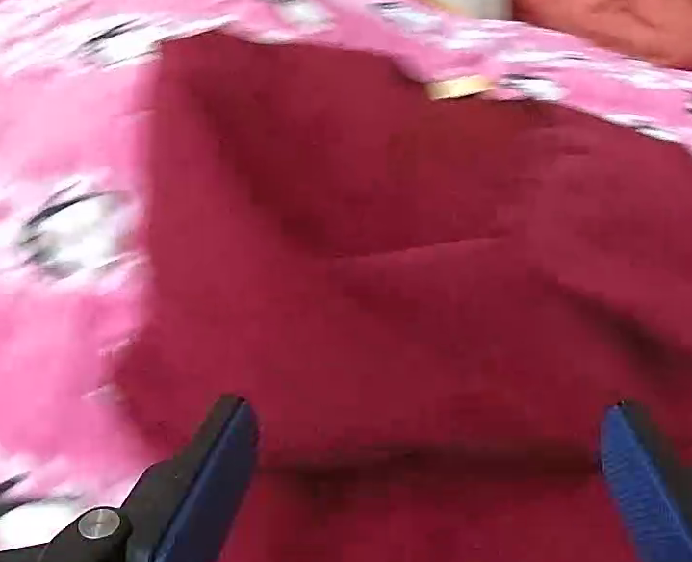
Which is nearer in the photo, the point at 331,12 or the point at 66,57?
the point at 66,57

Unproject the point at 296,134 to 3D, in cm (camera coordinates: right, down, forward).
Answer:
(-2.3, -6.6, 26.1)

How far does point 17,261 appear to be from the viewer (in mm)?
233

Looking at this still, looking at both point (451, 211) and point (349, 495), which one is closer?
point (349, 495)

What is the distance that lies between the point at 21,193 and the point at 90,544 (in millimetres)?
219

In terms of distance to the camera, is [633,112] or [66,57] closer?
[66,57]

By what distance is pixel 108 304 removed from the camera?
0.757 feet

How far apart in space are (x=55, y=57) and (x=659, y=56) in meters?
0.813

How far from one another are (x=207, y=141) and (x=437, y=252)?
0.107m

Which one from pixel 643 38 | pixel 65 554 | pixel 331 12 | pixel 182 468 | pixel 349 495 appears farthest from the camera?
pixel 643 38

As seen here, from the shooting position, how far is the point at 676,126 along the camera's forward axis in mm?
421

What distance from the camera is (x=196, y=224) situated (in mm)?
222

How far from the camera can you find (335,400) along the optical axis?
0.198m

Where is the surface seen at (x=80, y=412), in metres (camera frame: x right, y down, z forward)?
(-0.097, 0.047, 0.197)

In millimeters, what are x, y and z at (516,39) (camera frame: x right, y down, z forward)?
(151, -221, 493)

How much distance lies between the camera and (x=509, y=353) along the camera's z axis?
0.728 ft

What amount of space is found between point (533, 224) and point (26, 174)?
0.239 meters

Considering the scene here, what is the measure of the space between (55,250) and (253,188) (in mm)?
94

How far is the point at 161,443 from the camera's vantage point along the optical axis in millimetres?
199

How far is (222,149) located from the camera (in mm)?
240

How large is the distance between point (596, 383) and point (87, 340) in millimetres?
203

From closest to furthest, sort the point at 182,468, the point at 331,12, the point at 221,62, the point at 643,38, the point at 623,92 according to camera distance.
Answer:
the point at 182,468 → the point at 221,62 → the point at 331,12 → the point at 623,92 → the point at 643,38

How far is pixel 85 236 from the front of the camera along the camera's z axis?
244 mm
